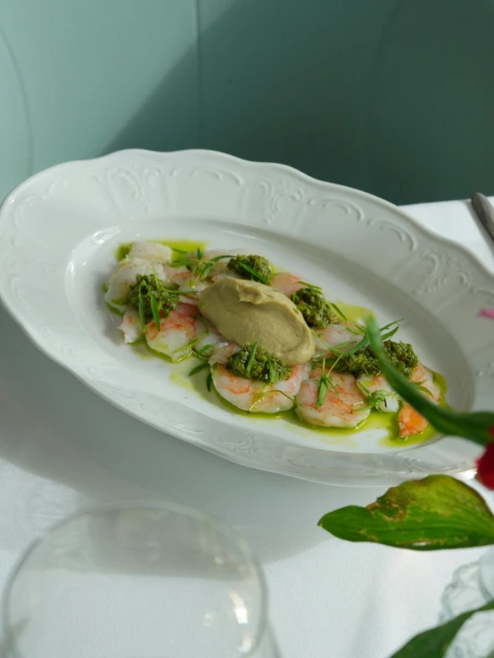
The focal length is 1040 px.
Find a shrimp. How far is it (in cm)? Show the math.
Location: (258, 390)
Edge pixels: (215, 387), (297, 393)
Apparent size = √((297 - 215)² + (393 - 387)²) = 82 px
Actual size ≈ 4.2 cm
Depth = focal length × actual size / apparent size = 1040 × 4.2 / 82 = 53.3 cm
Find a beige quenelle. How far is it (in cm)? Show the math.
Location: (259, 319)
Edge pixels: (205, 289), (313, 349)
Apparent size = √((313 - 205)² + (349 - 289)²) = 124 px
Actual size ≈ 6.7 cm
Depth = focal length × actual size / apparent size = 1040 × 6.7 / 124 = 56.2 cm
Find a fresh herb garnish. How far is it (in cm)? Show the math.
Location: (372, 362)
Edge pixels: (339, 364), (415, 354)
Apparent size = √((415 - 339)² + (364 - 354)²) = 77 px
Actual size ≈ 4.2 cm
Depth = focal length × actual size / apparent size = 1040 × 4.2 / 77 = 56.7 cm
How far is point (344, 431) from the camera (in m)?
0.532
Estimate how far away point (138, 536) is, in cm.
34.3
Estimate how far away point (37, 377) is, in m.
0.504
